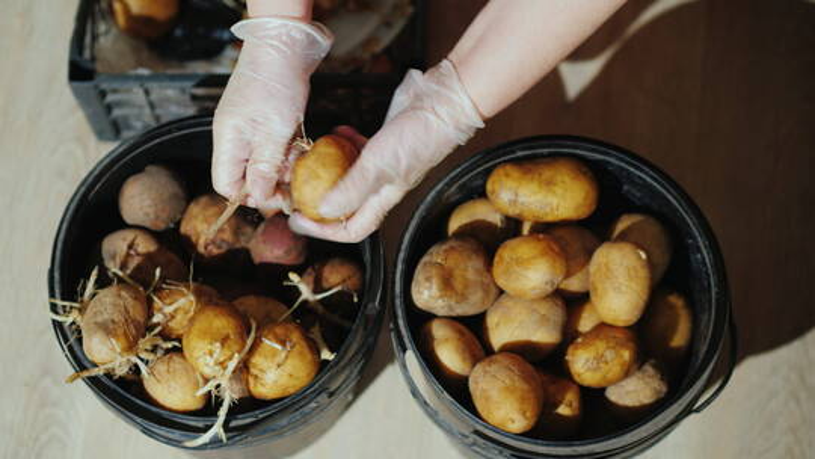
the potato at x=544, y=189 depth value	39.3 inches
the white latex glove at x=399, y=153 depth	39.0 inches
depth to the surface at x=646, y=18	50.6 inches
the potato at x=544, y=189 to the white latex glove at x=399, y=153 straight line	5.0 inches
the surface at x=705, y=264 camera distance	38.4 inches
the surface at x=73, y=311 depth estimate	38.0 inches
